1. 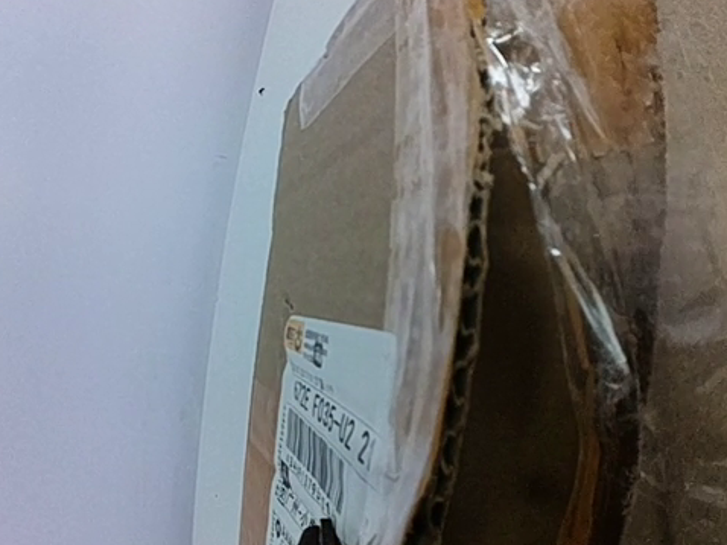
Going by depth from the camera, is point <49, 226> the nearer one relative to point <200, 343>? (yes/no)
Yes
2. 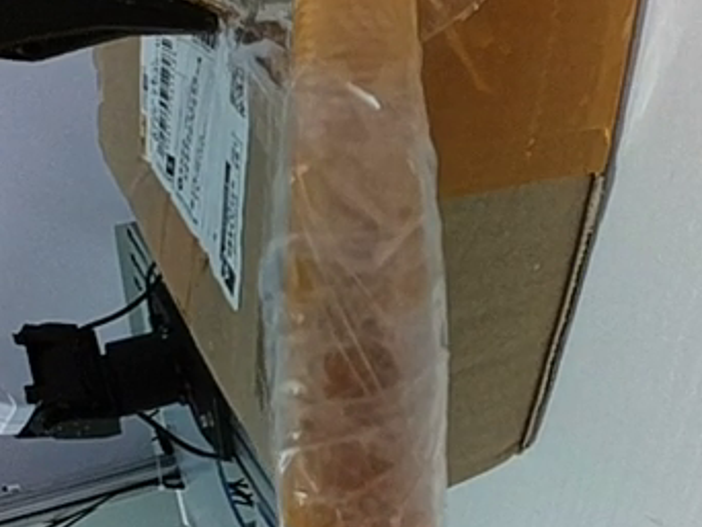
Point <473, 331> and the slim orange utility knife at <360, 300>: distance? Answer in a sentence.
I'd say 101 millimetres.
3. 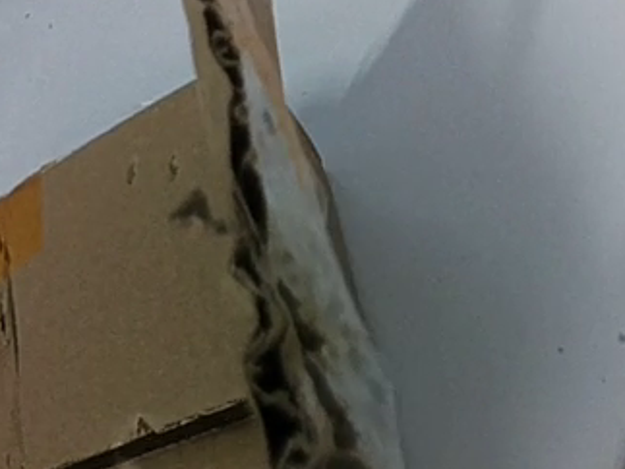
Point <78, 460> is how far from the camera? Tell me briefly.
Maybe 203 millimetres.
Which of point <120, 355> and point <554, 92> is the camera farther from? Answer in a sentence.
Point <554, 92> lies farther out.
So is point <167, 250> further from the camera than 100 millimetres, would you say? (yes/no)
Yes
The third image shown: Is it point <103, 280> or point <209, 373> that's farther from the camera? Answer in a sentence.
Point <103, 280> is farther.
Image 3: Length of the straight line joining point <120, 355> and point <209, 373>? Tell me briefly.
Straight line: 37 millimetres.
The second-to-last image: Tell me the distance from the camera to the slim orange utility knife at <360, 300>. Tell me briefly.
Somewhere near 62 millimetres.
